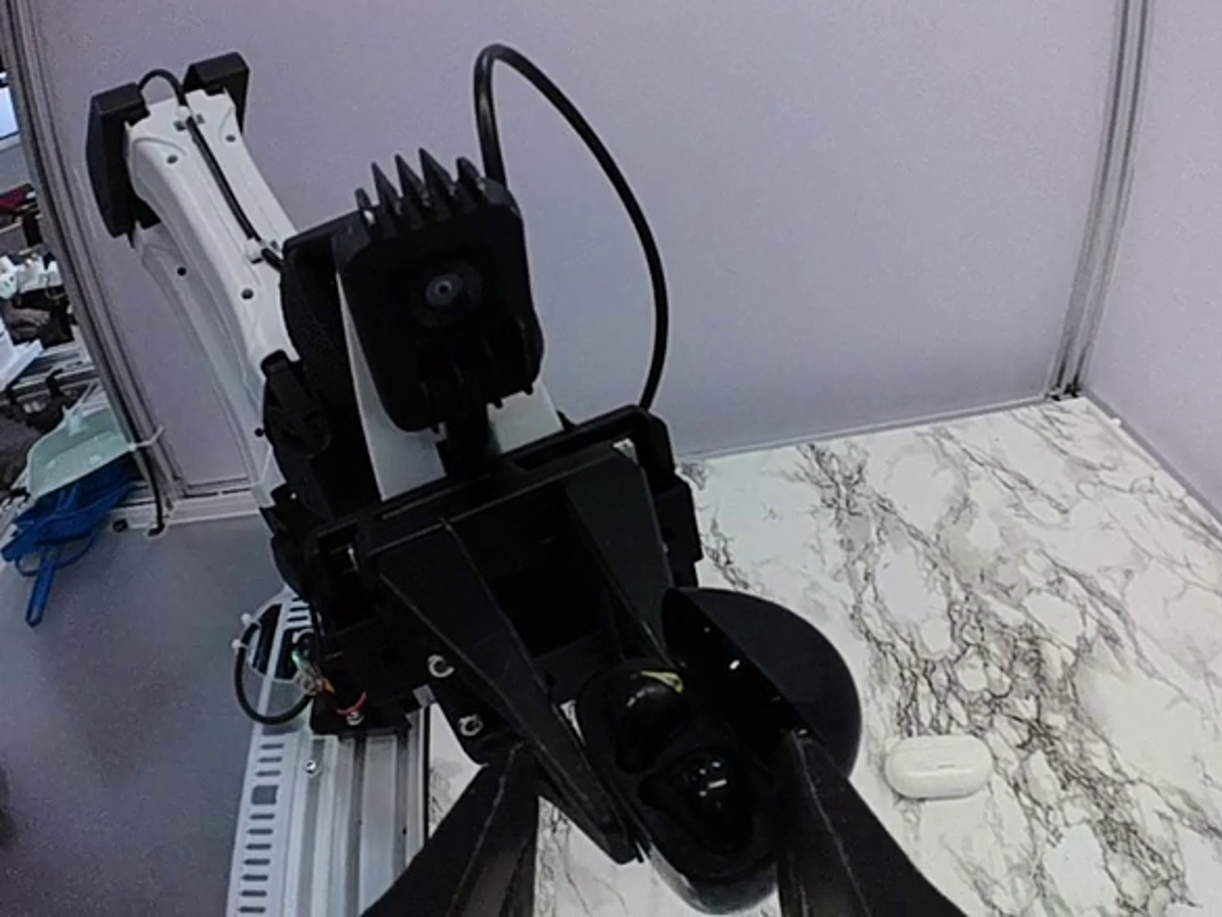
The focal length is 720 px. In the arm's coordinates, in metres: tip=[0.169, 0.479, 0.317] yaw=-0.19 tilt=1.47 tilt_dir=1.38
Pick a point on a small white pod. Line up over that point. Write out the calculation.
Small white pod: at (926, 765)
Where the gripper would land: (660, 790)
Gap right in the picture ≈ 0.151 m
Gap up in the picture ≈ 0.149 m
Picture right, in the arm's axes = (cos(yaw), sin(yaw)) = (cos(-0.19), sin(-0.19)) = (0.982, -0.189)
Picture up, in the arm's axes = (-sin(yaw), cos(yaw)) = (0.189, 0.982)
Move = gap right × picture right + gap up × picture up = 0.151 × (0.982, -0.189) + 0.149 × (0.189, 0.982) = (0.176, 0.118) m
Goal = tip + move = (0.169, 0.479) + (0.176, 0.118) = (0.345, 0.597) m
Distance to move = √(0.176² + 0.118²) = 0.212 m
Already lined up (within 0.02 m)? 0.212 ≥ 0.02, so no
